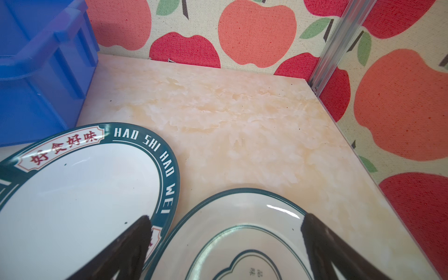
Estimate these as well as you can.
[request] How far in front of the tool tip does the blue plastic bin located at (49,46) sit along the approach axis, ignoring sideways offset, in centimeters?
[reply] Approximately 12.4 centimeters.
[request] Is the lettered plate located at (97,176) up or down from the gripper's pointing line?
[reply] Move the gripper down.
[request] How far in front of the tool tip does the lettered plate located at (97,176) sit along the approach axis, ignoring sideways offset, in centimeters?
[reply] Approximately 7.3 centimeters.
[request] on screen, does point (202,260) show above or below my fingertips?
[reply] Point (202,260) appears below the fingertips in the photo.
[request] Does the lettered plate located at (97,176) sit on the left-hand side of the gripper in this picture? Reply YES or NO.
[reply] YES
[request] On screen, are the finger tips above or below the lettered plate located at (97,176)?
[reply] In the photo, the finger tips are below the lettered plate located at (97,176).
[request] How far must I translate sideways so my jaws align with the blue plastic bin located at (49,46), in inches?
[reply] Around 7.2 inches left.
